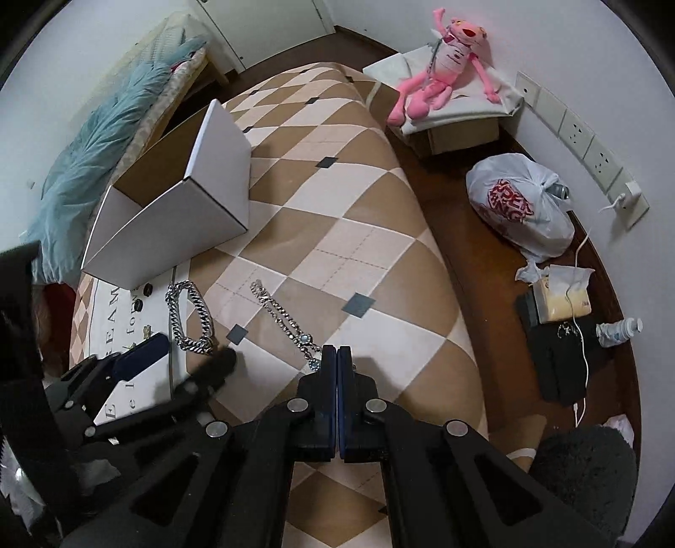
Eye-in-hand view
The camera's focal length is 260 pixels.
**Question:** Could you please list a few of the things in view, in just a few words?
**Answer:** Open white box, silver chains, pink plush toy, wall sockets

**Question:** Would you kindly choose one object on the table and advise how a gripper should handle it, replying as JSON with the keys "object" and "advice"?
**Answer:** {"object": "open white box", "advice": "Pinch one upright wall gently and lift slowly so the sides do not bend."}

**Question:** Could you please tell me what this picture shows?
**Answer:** A black gripper reaches over a table with a brown and white diamond-patterned cover, where silver chains lie near an open white box, with a pink plush toy by the wall behind.

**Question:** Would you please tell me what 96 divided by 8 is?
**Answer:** 96 divided by 8 is 12.

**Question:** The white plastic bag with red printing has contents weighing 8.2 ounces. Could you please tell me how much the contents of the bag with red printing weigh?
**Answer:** The contents of the bag weigh 8.2 ounces.

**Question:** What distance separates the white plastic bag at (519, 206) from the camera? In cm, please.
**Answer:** 39.2

